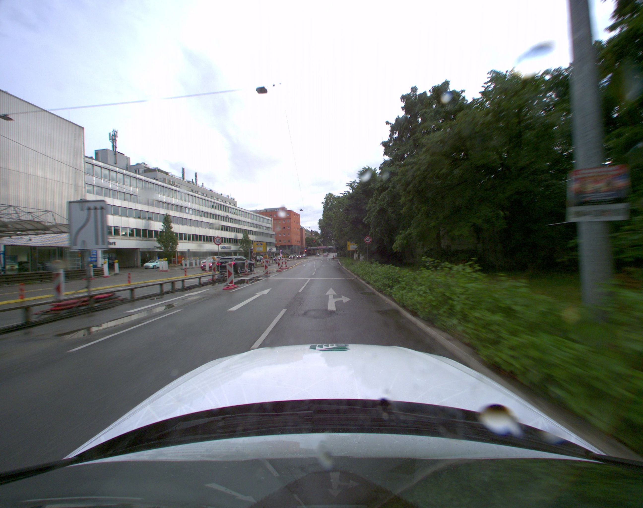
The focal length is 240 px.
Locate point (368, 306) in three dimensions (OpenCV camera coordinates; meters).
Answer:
(1.26, 1.58, 7.10)

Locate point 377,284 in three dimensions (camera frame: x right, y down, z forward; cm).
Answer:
(203, 123, 945)

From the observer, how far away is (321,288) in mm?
11284

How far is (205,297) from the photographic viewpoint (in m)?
9.25

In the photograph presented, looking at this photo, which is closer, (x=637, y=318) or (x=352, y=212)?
(x=637, y=318)

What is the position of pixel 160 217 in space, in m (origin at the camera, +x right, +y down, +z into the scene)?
(-35.45, -7.44, 51.67)

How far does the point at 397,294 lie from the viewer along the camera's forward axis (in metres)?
7.18

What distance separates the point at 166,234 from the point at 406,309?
2032 inches

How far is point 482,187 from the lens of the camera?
9.25m

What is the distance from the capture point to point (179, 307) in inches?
290

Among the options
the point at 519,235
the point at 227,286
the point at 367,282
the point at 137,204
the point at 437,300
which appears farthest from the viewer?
the point at 137,204

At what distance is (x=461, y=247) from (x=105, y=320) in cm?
1757

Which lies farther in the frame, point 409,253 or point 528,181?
point 409,253

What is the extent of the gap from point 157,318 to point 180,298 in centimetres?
338

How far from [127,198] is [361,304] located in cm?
5742

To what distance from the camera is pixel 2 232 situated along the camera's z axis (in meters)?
21.4

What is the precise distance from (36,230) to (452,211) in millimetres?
32048

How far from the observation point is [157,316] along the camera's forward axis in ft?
20.7

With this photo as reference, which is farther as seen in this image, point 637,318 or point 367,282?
point 367,282

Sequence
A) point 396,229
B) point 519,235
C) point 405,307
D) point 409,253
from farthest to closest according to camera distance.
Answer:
point 409,253 → point 396,229 → point 519,235 → point 405,307

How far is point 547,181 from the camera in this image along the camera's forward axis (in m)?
9.85

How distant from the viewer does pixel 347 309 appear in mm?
6903

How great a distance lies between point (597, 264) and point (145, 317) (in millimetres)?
9482
